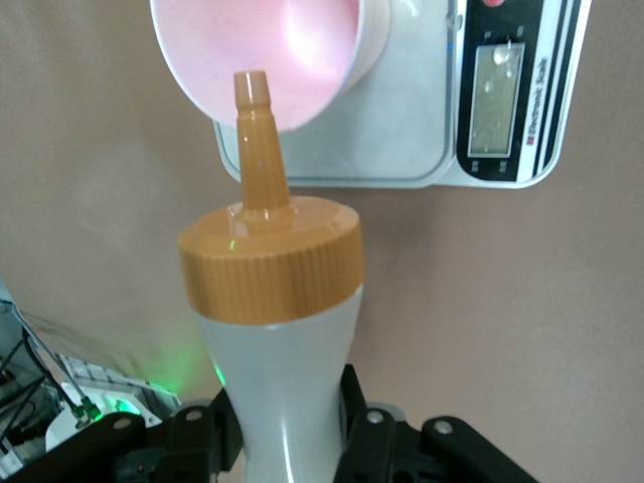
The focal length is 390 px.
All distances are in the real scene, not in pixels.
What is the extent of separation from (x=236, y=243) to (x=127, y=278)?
376 mm

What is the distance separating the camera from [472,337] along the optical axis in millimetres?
297

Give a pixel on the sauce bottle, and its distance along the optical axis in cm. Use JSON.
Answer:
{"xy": [277, 373], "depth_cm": 11.1}

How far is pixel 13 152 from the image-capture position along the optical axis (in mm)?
391

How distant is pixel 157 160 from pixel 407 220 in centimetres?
21.4

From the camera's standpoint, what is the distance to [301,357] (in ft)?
0.364

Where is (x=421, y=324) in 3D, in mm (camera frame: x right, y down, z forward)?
(77, 65, 309)

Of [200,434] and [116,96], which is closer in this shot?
[200,434]

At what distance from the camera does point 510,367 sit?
298 millimetres

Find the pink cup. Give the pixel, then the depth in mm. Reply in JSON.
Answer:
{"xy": [267, 49], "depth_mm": 192}

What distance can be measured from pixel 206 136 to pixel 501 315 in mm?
257

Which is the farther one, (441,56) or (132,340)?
(132,340)

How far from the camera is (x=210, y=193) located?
324 millimetres

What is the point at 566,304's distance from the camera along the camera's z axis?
25.9 cm

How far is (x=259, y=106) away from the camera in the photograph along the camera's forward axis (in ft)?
0.336

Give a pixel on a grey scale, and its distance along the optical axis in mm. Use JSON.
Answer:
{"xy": [404, 132], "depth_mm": 210}

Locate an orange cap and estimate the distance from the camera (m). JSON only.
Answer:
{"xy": [271, 265], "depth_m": 0.097}

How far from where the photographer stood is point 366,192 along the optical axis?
0.895 ft

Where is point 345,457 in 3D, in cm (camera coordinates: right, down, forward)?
(0.5, 5.0, 9.0)

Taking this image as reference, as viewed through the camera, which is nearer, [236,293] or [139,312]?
[236,293]
